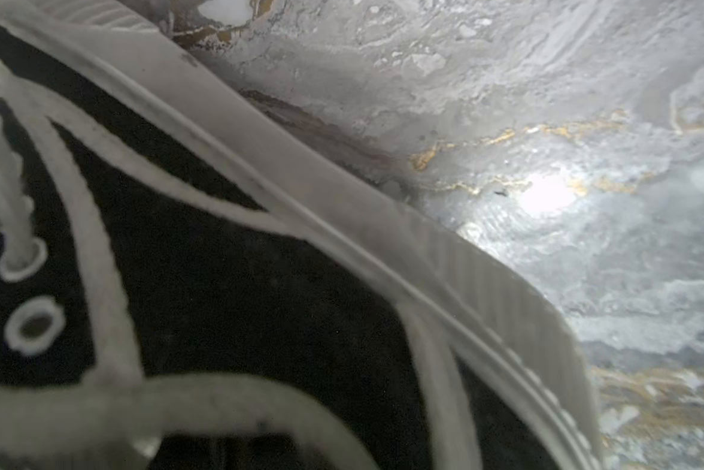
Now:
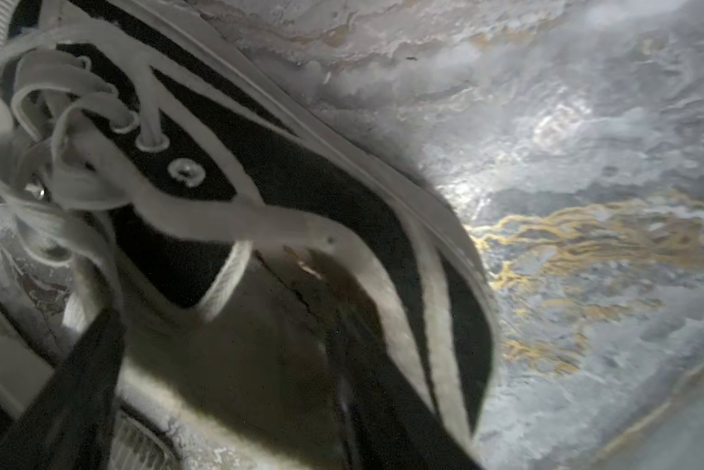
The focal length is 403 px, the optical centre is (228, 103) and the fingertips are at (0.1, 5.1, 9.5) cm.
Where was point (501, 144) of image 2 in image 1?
[588, 293]
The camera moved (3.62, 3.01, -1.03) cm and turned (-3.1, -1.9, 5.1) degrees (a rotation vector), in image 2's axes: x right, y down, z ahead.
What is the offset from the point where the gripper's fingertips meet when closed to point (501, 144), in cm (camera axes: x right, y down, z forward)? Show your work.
Match in image 1: (588, 293)
Lens distortion: small
Without the rotation = (588, 293) rotated by (3.1, 1.9, -5.1) degrees = (619, 239)
Disparity in x = 619 - 501 = 118 px
Pixels from centre = 619 - 228 = 391 px
Depth = (focal length * move right - pixels from centre * move ahead) / disparity = (403 * 3.62 - 391 * (-1.03)) / 118 = (1458.86 - (-402.73)) / 118 = 1861.59 / 118 = 15.8 cm
Right of the camera = (x - centre x) * depth / focal length = (501 - 228) * 15.8 / 403 = 10.7 cm
Down from the camera = (y - centre y) * depth / focal length = (144 - 103) * 15.8 / 403 = 1.6 cm
From the fingertips = (right, down, depth) - fingertips = (10.7, 1.6, 15.8) - (0.1, 5.1, 9.5) = (10.6, -3.5, 6.3) cm
Between the fingers? no
